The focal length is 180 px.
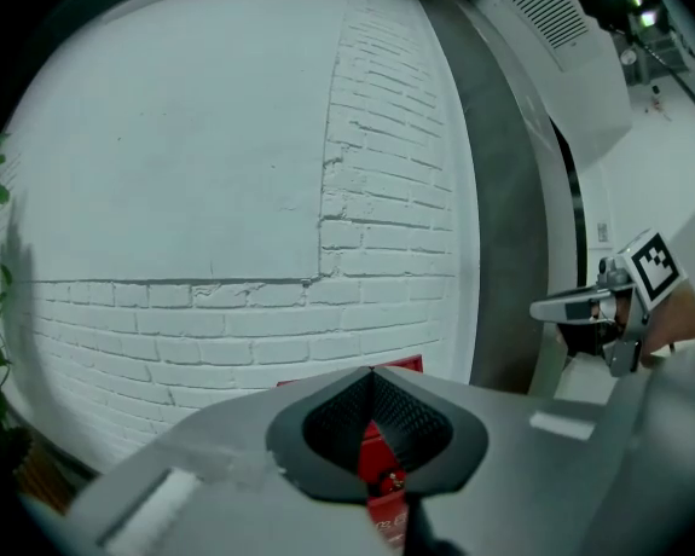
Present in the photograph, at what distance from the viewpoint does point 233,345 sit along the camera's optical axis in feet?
1.132

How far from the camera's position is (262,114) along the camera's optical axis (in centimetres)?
31.0

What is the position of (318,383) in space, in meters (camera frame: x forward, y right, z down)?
(0.091, -0.016, 0.057)

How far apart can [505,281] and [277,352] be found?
1.882 feet

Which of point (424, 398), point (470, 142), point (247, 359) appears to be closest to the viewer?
point (424, 398)

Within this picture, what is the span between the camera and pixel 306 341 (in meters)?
0.383

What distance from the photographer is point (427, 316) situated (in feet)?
1.489

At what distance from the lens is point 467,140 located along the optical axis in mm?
425

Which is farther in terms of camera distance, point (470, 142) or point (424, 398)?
point (470, 142)

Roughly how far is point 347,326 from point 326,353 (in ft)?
0.251

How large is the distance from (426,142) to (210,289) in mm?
648

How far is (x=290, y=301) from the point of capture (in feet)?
1.207

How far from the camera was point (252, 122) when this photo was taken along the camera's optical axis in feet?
1.008

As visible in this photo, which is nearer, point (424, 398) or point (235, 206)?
point (424, 398)

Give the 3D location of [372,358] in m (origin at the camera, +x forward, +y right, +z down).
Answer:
(0.425, 0.060, 0.198)

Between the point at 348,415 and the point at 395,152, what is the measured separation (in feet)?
1.685

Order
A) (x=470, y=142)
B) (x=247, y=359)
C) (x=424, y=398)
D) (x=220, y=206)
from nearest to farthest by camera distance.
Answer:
(x=424, y=398) → (x=220, y=206) → (x=247, y=359) → (x=470, y=142)

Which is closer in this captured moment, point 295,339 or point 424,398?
point 424,398

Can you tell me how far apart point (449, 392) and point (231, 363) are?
427mm

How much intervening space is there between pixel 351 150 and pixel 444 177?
0.277 metres

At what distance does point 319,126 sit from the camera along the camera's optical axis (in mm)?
344

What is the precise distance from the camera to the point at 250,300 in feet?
1.142

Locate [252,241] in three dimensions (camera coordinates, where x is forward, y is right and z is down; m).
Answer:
(0.338, -0.189, -0.071)
